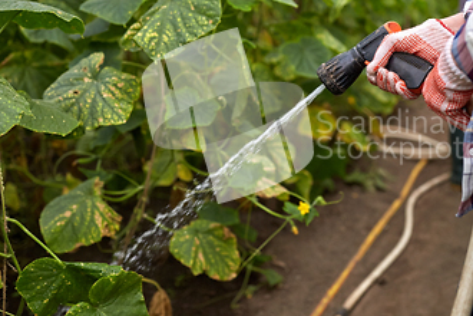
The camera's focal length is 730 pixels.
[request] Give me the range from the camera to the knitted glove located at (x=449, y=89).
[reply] 3.0 ft
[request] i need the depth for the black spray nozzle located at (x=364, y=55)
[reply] 3.6 ft
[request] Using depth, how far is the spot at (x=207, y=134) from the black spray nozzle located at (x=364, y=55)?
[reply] 1.4 ft
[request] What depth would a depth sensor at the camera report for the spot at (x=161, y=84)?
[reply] 4.3 ft
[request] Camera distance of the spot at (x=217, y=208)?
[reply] 4.8 ft
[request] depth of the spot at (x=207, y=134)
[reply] 4.5 ft
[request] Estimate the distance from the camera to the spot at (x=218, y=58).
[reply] 4.5 ft
